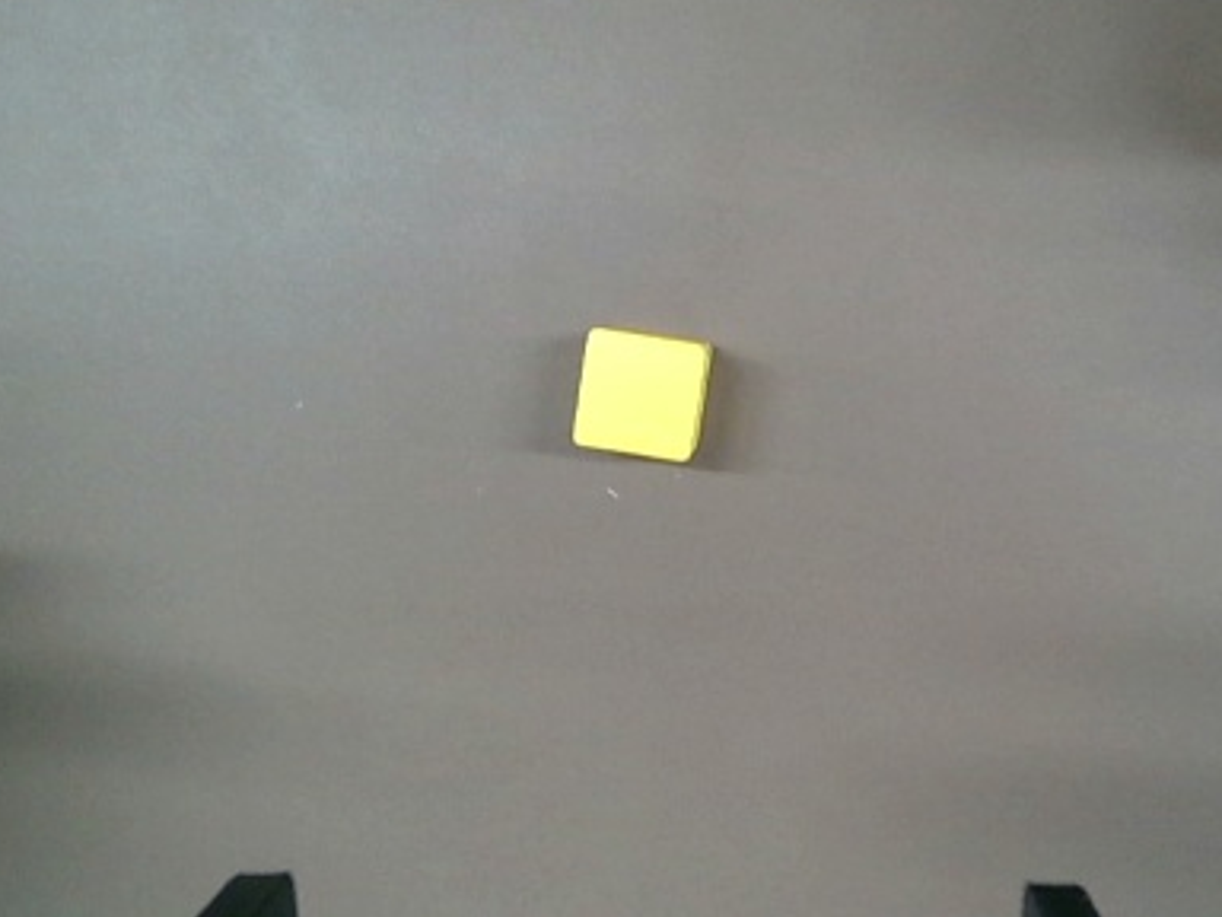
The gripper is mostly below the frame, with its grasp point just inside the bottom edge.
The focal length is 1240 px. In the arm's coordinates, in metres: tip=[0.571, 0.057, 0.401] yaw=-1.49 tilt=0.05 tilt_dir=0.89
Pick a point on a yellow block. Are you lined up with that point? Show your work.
Yellow block: pixel (644, 393)
Spot straight below the gripper: (750, 522)
Error right in the picture ≈ -0.042 m
Error up in the picture ≈ 0.061 m
Picture right, in the arm's axes = (cos(yaw), sin(yaw)) = (cos(-1.49), sin(-1.49)) = (0.081, -0.997)
Picture up, in the arm's axes = (-sin(yaw), cos(yaw)) = (0.997, 0.081)
Move = error right × picture right + error up × picture up = -0.042 × (0.081, -0.997) + 0.061 × (0.997, 0.081) = (0.057, 0.047) m
New position = tip + move = (0.571, 0.057) + (0.057, 0.047) = (0.628, 0.104) m
Distance to move = √(0.057² + 0.047²) = 0.074 m
Lined up (within 0.02 m)? 0.074 ≥ 0.02, so no
